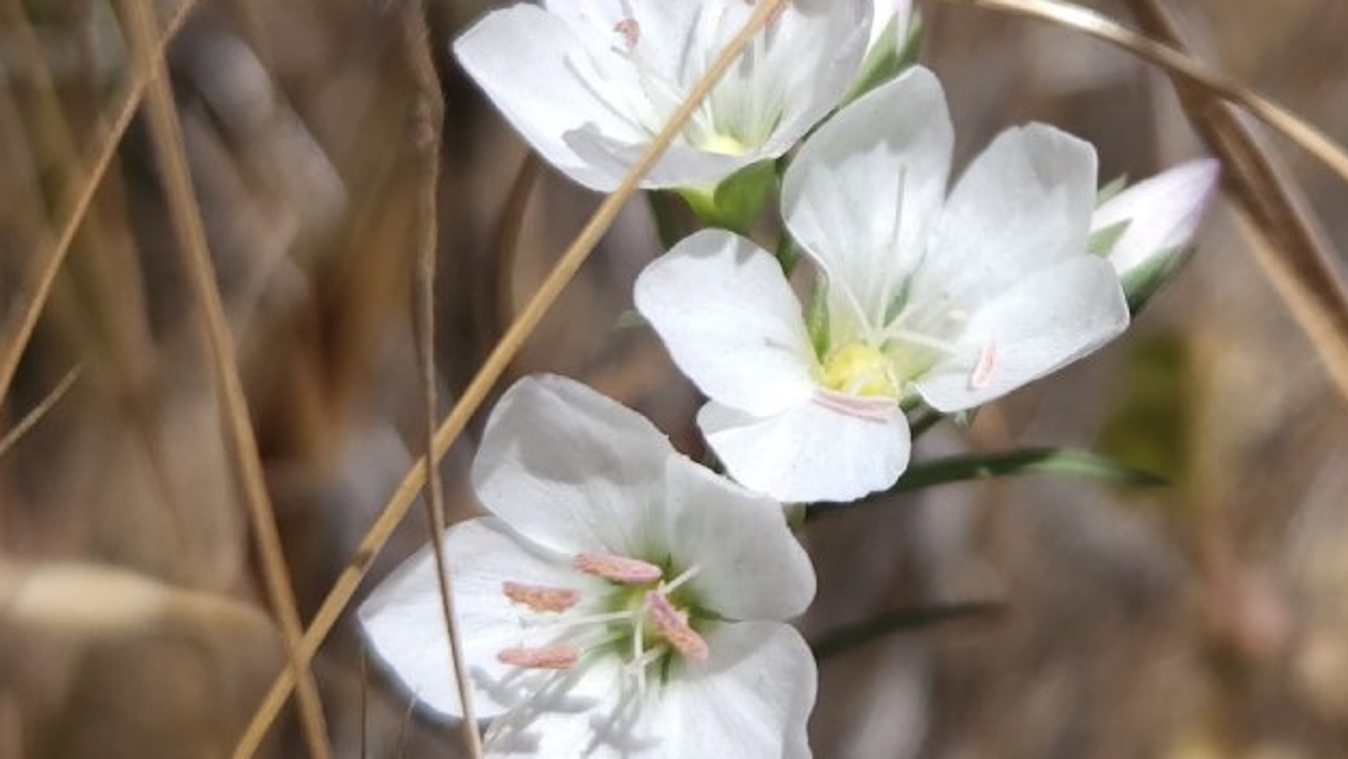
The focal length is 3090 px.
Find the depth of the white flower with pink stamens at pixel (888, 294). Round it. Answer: approx. 0.13 metres
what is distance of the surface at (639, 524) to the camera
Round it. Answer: approx. 0.12 metres
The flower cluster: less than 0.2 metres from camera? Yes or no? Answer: yes
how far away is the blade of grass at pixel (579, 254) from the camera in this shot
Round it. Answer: approx. 0.12 metres
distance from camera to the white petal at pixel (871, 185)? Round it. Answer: approx. 0.12 metres
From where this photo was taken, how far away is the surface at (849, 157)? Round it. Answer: approx. 0.12 metres
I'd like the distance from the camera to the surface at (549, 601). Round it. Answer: approx. 0.12 metres
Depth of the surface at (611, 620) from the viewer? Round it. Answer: approx. 0.12 metres
